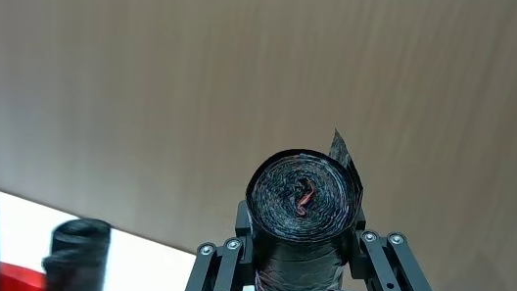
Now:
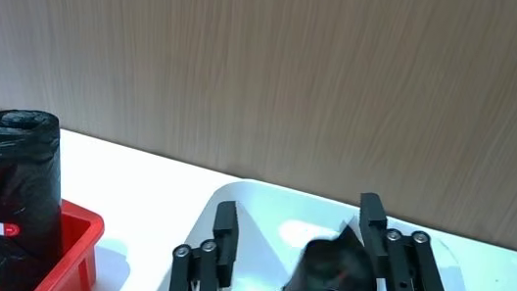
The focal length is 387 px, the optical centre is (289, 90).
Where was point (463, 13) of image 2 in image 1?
[438, 138]
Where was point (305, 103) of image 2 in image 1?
hidden
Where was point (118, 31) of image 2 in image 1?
[150, 138]
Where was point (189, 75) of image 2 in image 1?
[208, 178]
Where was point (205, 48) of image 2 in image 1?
[224, 156]
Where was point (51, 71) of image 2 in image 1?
[85, 167]
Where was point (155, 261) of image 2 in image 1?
out of view
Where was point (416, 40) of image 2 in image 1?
[401, 158]
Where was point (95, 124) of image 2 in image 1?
[118, 216]
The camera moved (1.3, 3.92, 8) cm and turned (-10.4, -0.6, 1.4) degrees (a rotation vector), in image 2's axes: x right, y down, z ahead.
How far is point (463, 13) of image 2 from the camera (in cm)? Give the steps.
Match in image 1: (438, 138)
Lens distortion: small
Without the rotation = (438, 138) rotated by (10.4, 0.6, -1.4) degrees = (442, 64)
Parallax in y = 64 - 13 = 51 px
Pixels from centre = 64 - 90 = -26 px
Depth = (focal length × move down - pixels from centre × move ahead) / parallax = (387 × 3.92 - (-26) × 8) / 51 = (1517.04 - (-208)) / 51 = 1725.04 / 51 = 33.8 cm
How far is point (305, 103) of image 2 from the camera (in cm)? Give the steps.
Match in image 1: hidden, so can't triangulate
Depth ≈ 41.0 cm
